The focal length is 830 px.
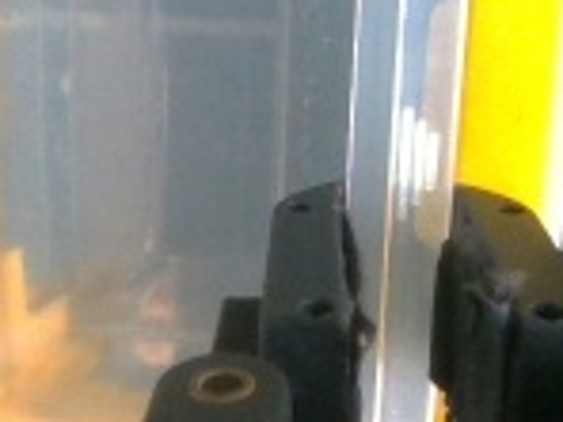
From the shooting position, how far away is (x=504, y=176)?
0.380ft

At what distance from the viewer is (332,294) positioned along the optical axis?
8.3 cm

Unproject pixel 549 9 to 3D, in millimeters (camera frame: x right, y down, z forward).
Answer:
(41, -31, 124)

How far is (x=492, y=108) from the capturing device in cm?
11.7

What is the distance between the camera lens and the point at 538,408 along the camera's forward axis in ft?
0.256

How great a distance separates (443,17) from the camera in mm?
96

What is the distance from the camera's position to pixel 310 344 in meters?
0.079

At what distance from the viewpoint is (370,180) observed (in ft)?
0.329

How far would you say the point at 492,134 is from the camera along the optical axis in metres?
0.115

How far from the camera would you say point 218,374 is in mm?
74
